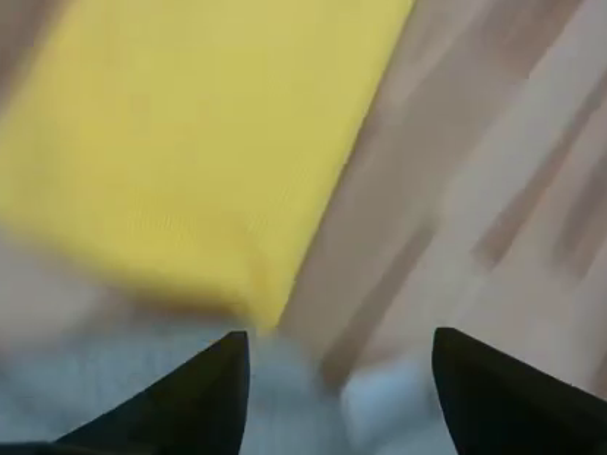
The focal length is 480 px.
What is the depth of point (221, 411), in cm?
7.7
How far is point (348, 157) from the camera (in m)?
0.225
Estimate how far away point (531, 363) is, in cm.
23.2
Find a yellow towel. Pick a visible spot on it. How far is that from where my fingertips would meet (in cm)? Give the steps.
Where the fingertips would meet: at (339, 351), depth: about 11.0 cm
Yellow towel: at (160, 158), depth: about 20.5 cm
Ahead = object depth - fingertip depth = 20.5 - 11.0 = 9.5 cm
Right of the fingertips: about -6.9 cm
Down from the fingertips: about -6.7 cm
Total distance = sqrt(ahead^2 + right^2 + down^2) = sqrt(9.5^2 + (-6.9)^2 + (-6.7)^2) = 13.5 cm
